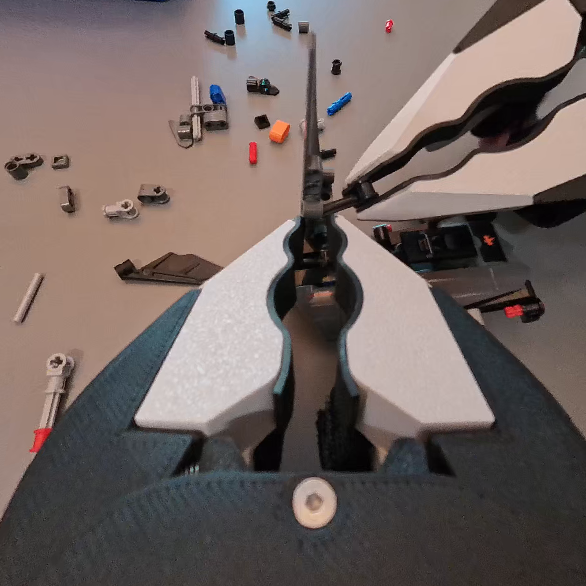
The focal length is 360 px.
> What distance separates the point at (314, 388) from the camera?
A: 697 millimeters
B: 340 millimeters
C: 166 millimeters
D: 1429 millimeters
C
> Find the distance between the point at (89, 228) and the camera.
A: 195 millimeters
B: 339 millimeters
A
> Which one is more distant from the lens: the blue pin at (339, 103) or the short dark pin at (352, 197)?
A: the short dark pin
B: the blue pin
B
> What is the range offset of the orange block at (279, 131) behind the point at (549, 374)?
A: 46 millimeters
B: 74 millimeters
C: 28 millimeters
A
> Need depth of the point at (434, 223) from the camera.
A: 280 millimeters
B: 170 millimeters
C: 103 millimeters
B
